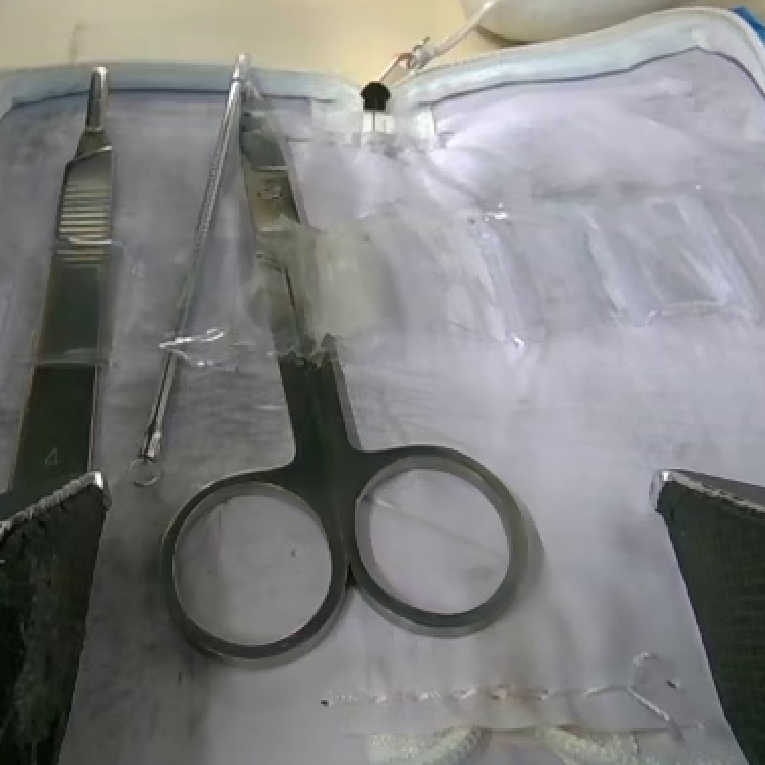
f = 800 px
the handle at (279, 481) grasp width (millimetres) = 22
